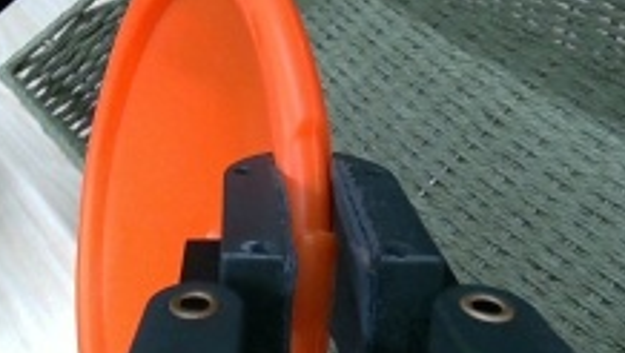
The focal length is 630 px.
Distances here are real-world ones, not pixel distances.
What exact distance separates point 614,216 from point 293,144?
29.3cm

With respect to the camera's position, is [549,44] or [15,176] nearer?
[549,44]

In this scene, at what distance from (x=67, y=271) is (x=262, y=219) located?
0.364 m

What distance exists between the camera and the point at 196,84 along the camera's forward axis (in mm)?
193

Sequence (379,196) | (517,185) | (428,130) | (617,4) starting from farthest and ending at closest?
(428,130), (517,185), (617,4), (379,196)

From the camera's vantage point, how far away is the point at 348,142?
39.8 cm

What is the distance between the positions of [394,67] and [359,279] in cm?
35.1

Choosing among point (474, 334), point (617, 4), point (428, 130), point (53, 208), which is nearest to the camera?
point (474, 334)

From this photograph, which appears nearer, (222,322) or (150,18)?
(222,322)

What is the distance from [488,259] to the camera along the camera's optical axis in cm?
34.7

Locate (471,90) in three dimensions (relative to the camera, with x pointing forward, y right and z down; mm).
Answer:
(395, 96, -53)

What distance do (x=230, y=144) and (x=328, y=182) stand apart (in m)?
0.092

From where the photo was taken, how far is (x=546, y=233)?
347mm

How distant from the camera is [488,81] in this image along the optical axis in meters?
0.395

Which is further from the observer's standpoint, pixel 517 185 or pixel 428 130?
pixel 428 130

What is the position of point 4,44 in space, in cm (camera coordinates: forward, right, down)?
(53.0, -27.8, -11.9)

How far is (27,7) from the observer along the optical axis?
21.50 inches

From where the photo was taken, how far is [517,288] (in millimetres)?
337

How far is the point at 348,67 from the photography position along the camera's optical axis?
42.5 centimetres

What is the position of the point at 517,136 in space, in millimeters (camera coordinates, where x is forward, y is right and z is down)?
(375, 117, -24)

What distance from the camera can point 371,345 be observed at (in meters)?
0.076

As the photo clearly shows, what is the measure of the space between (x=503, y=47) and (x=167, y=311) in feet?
1.231

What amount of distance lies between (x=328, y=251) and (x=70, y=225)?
1.225 feet
